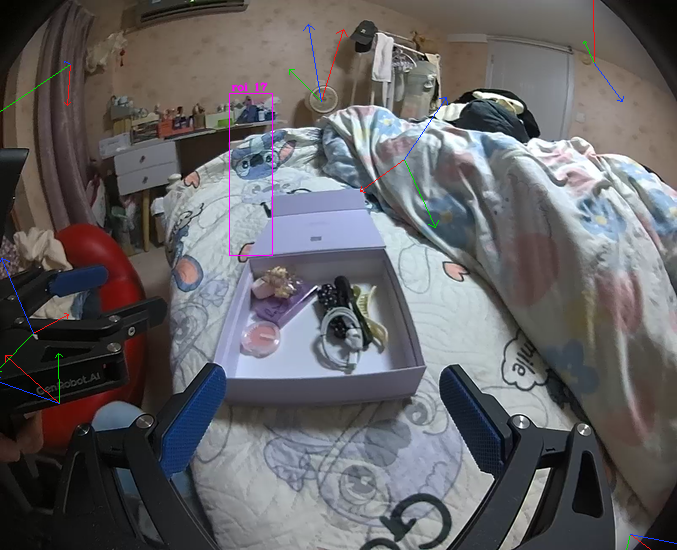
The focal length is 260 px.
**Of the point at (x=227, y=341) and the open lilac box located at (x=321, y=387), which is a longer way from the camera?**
point at (x=227, y=341)

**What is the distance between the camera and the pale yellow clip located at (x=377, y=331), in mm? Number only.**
325

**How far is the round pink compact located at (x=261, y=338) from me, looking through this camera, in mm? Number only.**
333

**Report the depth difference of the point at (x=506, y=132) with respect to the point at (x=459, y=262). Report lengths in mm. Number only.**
82

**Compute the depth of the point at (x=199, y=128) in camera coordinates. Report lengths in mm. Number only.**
1314

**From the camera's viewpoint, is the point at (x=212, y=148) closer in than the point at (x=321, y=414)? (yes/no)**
no

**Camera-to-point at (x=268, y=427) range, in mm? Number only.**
251

